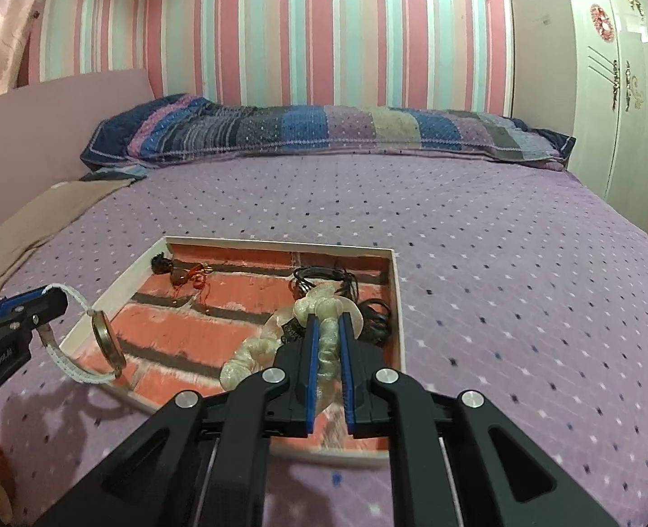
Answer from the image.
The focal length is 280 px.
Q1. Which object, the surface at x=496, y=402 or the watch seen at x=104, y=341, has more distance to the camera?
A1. The surface at x=496, y=402

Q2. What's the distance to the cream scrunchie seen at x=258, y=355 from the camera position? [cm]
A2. About 12 centimetres

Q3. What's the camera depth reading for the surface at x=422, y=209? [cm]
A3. About 51 centimetres

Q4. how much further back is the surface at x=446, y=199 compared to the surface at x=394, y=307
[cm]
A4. About 29 centimetres

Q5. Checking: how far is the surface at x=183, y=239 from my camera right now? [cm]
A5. About 37 centimetres

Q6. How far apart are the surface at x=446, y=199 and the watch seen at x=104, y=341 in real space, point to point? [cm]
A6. About 61 centimetres

